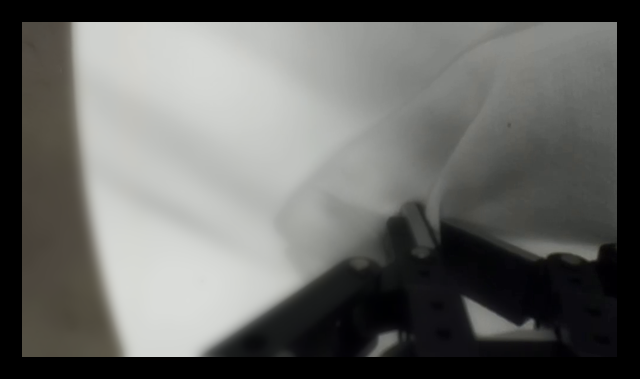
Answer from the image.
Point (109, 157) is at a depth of 7.0 inches.
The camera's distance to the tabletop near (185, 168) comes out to 7.0 inches.
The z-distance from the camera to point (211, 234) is 7.3 inches.
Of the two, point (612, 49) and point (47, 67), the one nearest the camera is point (612, 49).
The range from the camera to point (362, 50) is 6.2 inches.
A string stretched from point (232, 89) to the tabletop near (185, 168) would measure 1.5 inches.
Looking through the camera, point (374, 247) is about 6.5 inches away.
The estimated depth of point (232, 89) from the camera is 6.6 inches.
